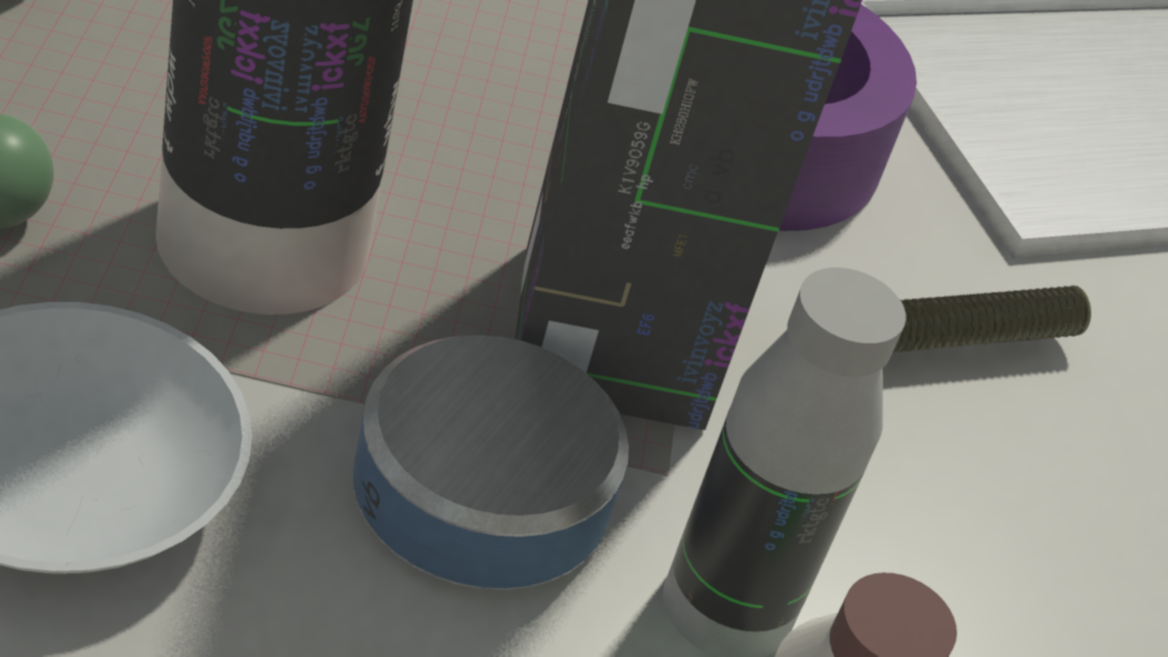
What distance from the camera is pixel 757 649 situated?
59.6 centimetres

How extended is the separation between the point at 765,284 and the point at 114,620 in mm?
288

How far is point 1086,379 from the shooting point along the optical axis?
732mm

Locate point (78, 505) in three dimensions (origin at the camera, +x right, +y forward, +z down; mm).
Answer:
(-154, 584, 54)

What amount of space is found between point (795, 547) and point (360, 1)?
21.1 centimetres

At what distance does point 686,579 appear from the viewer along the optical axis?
59.0cm

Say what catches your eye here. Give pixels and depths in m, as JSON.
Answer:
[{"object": "can", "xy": [488, 462], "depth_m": 0.588}]

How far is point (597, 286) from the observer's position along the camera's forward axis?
0.625 metres

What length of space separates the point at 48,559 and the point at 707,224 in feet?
0.736

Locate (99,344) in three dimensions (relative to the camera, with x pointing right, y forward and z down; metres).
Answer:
(-0.157, 0.619, 0.005)

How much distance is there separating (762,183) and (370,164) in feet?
0.449

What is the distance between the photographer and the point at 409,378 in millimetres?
607

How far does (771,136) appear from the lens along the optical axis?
58.0 centimetres

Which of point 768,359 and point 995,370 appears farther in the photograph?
point 995,370

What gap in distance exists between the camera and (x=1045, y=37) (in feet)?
2.954

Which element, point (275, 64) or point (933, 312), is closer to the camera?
point (275, 64)

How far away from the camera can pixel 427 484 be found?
22.71 inches

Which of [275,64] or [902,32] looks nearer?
[275,64]
